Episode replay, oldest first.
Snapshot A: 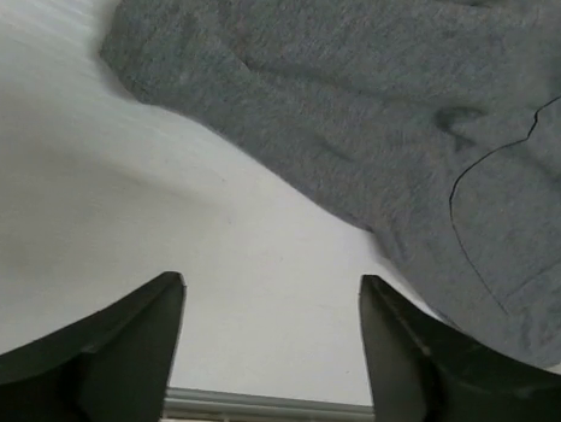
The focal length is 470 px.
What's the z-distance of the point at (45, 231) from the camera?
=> 23.5 centimeters.
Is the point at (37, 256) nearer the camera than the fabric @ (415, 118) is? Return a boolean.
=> True
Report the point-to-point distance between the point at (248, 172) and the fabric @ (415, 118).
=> 10.5 centimeters.
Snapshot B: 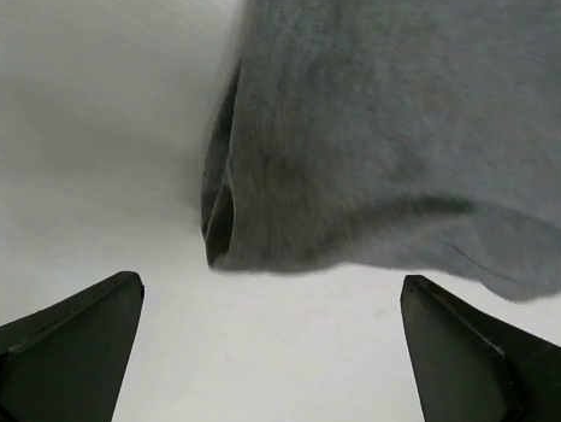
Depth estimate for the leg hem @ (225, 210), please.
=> 19.6 centimeters.
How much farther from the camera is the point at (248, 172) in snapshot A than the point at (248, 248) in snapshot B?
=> 6.1 centimeters.
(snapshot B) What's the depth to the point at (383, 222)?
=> 21.2 centimeters.
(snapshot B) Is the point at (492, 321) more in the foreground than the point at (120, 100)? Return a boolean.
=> True
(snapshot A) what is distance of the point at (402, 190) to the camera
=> 30.6 centimeters.
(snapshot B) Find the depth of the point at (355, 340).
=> 30.5 centimeters.
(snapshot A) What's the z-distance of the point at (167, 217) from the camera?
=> 25.6 centimeters.
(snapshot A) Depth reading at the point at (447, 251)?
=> 35.0 centimeters.
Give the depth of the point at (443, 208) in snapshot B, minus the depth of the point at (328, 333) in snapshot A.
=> -13.7 centimeters.
